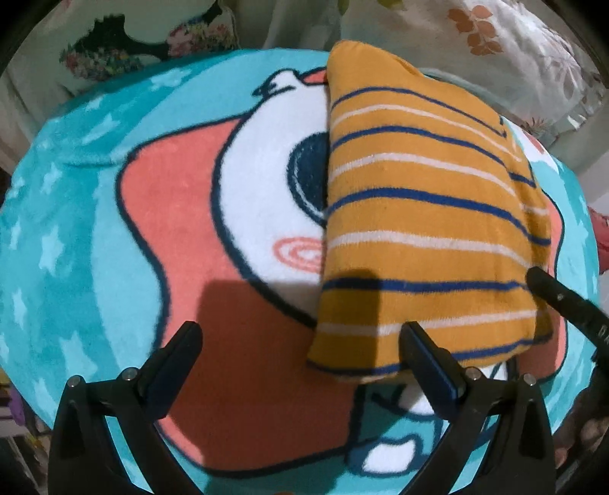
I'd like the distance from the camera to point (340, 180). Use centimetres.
12.1 cm
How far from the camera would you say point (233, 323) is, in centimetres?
12.7 cm
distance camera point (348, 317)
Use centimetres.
9.5 cm
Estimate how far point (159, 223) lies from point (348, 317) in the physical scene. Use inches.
5.4 in
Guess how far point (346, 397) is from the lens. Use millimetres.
118 mm
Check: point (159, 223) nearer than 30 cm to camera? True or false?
true
